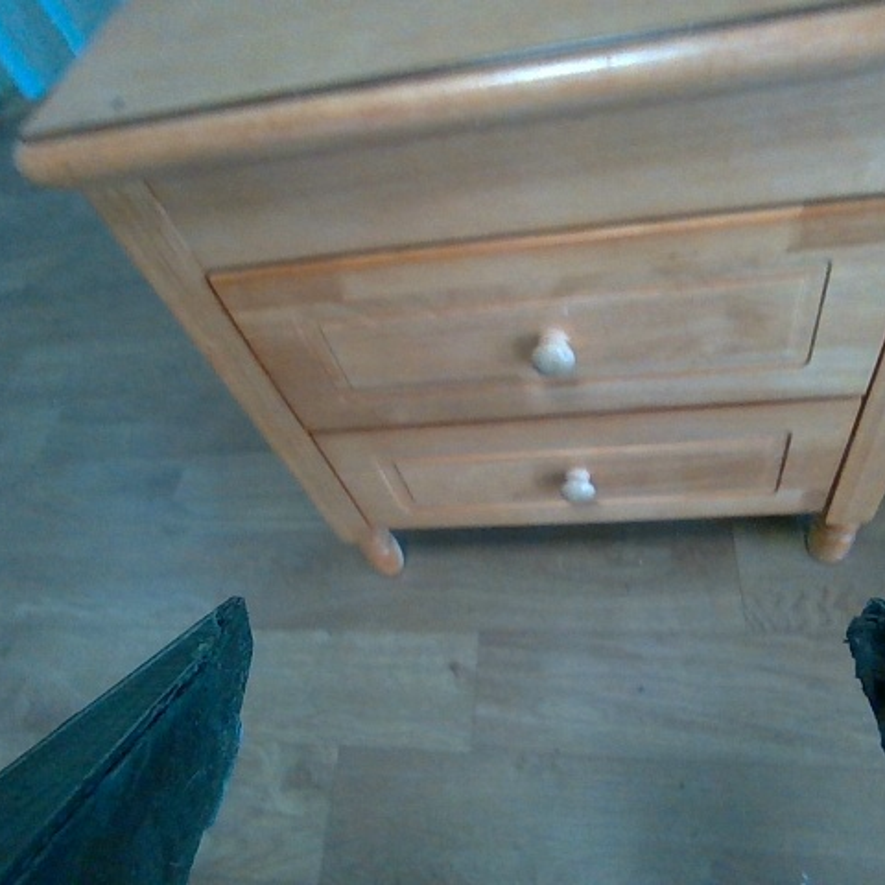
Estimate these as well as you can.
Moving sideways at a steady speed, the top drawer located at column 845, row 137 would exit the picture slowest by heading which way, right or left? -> left
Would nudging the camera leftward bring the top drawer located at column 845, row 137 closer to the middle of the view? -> no
